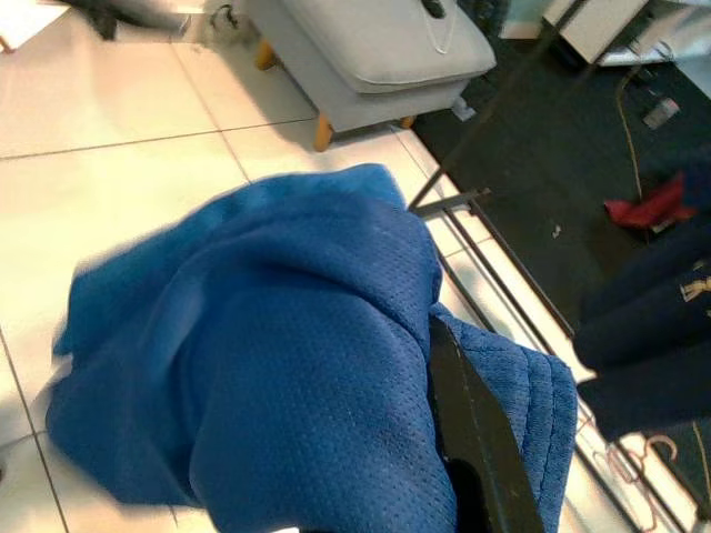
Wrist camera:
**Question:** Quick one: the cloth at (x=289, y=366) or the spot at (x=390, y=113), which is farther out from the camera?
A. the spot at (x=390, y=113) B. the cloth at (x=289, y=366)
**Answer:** A

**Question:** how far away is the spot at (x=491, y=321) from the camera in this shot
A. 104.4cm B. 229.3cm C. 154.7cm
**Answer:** A

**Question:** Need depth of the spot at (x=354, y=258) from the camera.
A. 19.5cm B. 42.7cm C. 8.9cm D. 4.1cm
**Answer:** C

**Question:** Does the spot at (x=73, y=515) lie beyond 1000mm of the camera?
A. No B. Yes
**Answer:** A

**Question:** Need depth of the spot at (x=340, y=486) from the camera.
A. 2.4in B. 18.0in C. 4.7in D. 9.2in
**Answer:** A

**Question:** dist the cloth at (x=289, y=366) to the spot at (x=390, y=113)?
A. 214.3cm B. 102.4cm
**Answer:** B

